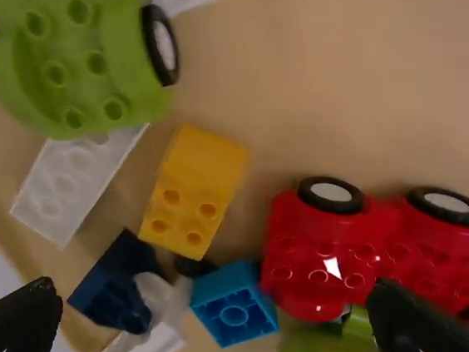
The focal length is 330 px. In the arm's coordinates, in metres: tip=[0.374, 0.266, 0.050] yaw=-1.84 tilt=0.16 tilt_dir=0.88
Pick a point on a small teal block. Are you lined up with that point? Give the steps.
Small teal block: pixel (234, 304)
Spot straight below the gripper: (228, 215)
Gap right in the picture ≈ 0.004 m
Gap up in the picture ≈ -0.042 m
Picture right, in the arm's axes = (cos(yaw), sin(yaw)) = (cos(-1.84), sin(-1.84)) = (-0.266, -0.964)
Picture up, in the arm's axes = (-sin(yaw), cos(yaw)) = (0.964, -0.266)
Move = gap right · picture right + gap up · picture up = 0.004 · (-0.266, -0.964) + (-0.042) · (0.964, -0.266) = (-0.042, 0.007) m
Goal = tip + move = (0.374, 0.266) + (-0.042, 0.007) = (0.332, 0.273) m
Distance to move = √((-0.042)² + 0.007²) = 0.043 m
Lined up (within 0.02 m)? 0.043 ≥ 0.02, so no
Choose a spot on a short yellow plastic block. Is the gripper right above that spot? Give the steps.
Short yellow plastic block: pixel (196, 185)
Spot straight below the gripper: (228, 215)
Gap right in the picture ≈ -0.013 m
Gap up in the picture ≈ 0.014 m
Picture right, in the arm's axes = (cos(yaw), sin(yaw)) = (cos(-1.84), sin(-1.84)) = (-0.266, -0.964)
Picture up, in the arm's axes = (-sin(yaw), cos(yaw)) = (0.964, -0.266)
Move = gap right · picture right + gap up · picture up = -0.013 · (-0.266, -0.964) + 0.014 · (0.964, -0.266) = (0.017, 0.009) m
Goal = tip + move = (0.374, 0.266) + (0.017, 0.009) = (0.391, 0.275) m
Distance to move = √(0.017² + 0.009²) = 0.019 m
Lined up (within 0.02 m)? 0.019 < 0.02, so yes
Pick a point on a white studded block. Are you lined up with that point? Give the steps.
White studded block: pixel (74, 180)
Spot straight below the gripper: (228, 215)
Gap right in the picture ≈ -0.072 m
Gap up in the picture ≈ 0.010 m
Picture right, in the arm's axes = (cos(yaw), sin(yaw)) = (cos(-1.84), sin(-1.84)) = (-0.266, -0.964)
Picture up, in the arm's axes = (-sin(yaw), cos(yaw)) = (0.964, -0.266)
Move = gap right · picture right + gap up · picture up = -0.072 · (-0.266, -0.964) + 0.010 · (0.964, -0.266) = (0.029, 0.067) m
Goal = tip + move = (0.374, 0.266) + (0.029, 0.067) = (0.403, 0.333) m
Distance to move = √(0.029² + 0.067²) = 0.073 m
Lined up (within 0.02 m)? 0.073 ≥ 0.02, so no
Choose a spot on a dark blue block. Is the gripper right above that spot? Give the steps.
Dark blue block: pixel (116, 285)
Spot straight below the gripper: (228, 215)
Gap right in the picture ≈ -0.050 m
Gap up in the picture ≈ -0.033 m
Picture right, in the arm's axes = (cos(yaw), sin(yaw)) = (cos(-1.84), sin(-1.84)) = (-0.266, -0.964)
Picture up, in the arm's axes = (-sin(yaw), cos(yaw)) = (0.964, -0.266)
Move = gap right · picture right + gap up · picture up = -0.050 · (-0.266, -0.964) + (-0.033) · (0.964, -0.266) = (-0.019, 0.057) m
Goal = tip + move = (0.374, 0.266) + (-0.019, 0.057) = (0.355, 0.323) m
Distance to move = √((-0.019)² + 0.057²) = 0.060 m
Lined up (within 0.02 m)? 0.060 ≥ 0.02, so no
